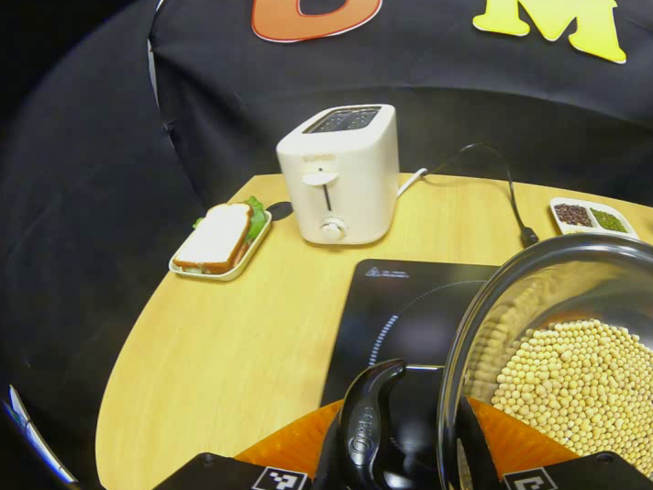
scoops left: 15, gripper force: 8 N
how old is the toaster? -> Can't tell the toaster's age from a photo.
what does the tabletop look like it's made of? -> light wood or wood laminate
From where the camera is, is the cooktop at [403, 312] the more distant one compared to the sandwich at [221, 236]? Yes or no? -> No
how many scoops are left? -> 15 scoops
camera distance: pixel [569, 226] less than the pot at [637, 328]? Yes or no? -> No
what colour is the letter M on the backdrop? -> yellow
